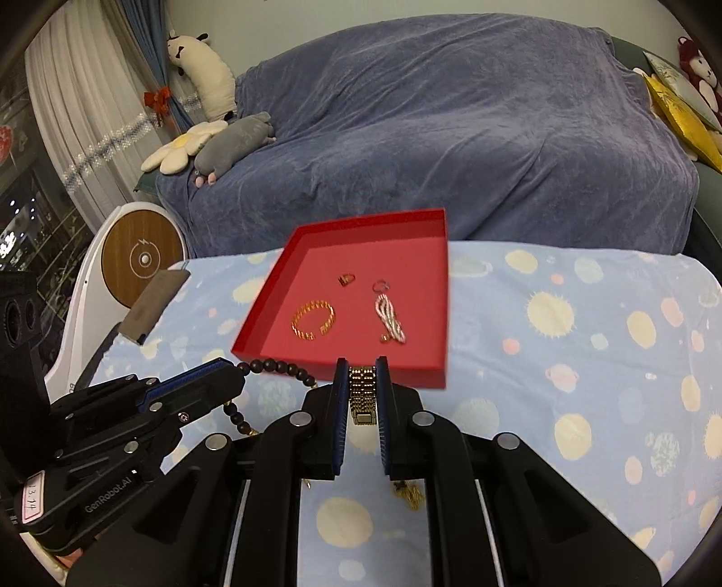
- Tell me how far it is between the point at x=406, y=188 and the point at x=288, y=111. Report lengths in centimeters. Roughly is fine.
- 91 cm
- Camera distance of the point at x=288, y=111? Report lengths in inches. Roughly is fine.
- 46 in
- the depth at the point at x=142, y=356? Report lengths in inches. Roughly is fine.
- 16 in
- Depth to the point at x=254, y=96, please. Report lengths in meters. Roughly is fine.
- 1.20 m
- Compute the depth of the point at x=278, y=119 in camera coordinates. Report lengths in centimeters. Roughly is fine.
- 120 cm
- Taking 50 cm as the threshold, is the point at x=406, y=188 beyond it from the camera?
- yep
